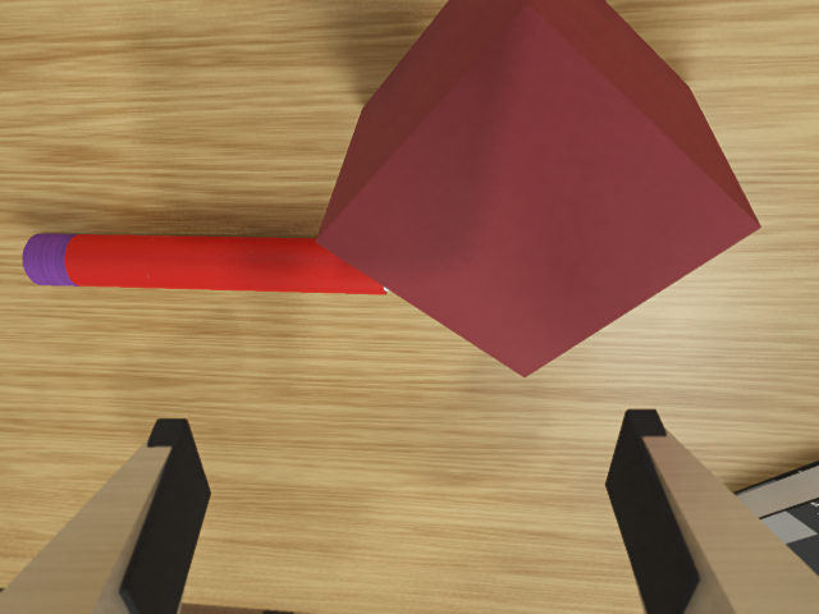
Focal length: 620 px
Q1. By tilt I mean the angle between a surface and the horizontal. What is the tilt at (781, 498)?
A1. 90 degrees.

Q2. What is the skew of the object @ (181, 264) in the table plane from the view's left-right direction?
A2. 3 degrees.

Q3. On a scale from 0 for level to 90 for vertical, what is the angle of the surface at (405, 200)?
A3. 0 degrees.

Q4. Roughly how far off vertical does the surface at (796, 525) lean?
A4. 90 degrees.

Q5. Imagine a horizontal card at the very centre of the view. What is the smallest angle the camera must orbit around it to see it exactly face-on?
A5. 44 degrees.

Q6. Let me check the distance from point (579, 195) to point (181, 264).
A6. 11.3 cm.

